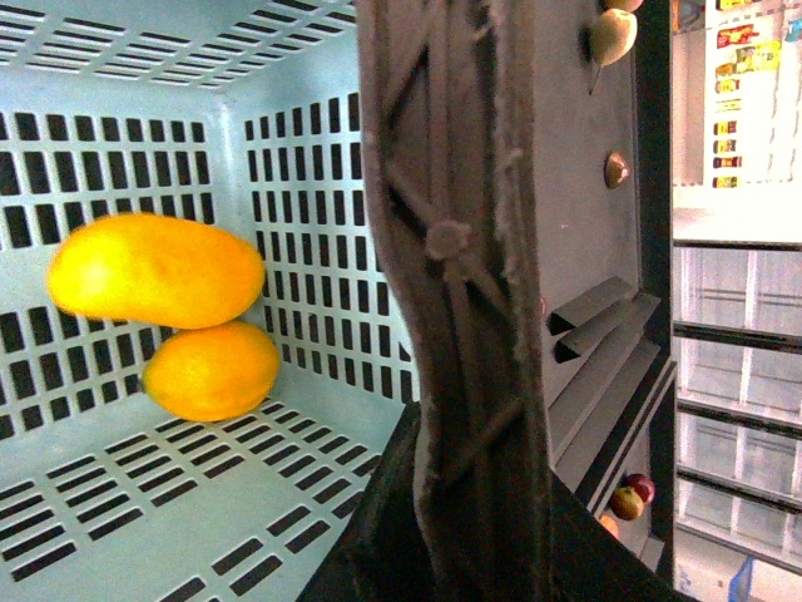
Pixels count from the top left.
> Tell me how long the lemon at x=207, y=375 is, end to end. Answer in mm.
approximately 81 mm
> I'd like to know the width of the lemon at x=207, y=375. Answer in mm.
approximately 56 mm
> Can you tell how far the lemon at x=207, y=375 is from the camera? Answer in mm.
approximately 297 mm
